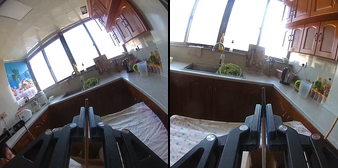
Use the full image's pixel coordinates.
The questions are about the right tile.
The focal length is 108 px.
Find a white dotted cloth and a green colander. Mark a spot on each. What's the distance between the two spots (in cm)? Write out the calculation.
White dotted cloth: at (180, 134), depth ~ 33.0 cm
Green colander: at (230, 69), depth ~ 138.3 cm
Gap in the image plane ~ 38.4 cm
Depth gap = 138.3 - 33.0 = 105.3 cm
Straight-line distance = sqrt(gap in the image plane**2 + depth gap**2) = sqrt(38.4**2 + 105.3**2) = 112.1 cm
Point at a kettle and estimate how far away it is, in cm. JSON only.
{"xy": [286, 78], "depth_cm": 141.1}
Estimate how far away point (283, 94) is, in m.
1.07
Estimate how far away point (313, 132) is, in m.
0.61
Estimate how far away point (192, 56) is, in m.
1.40
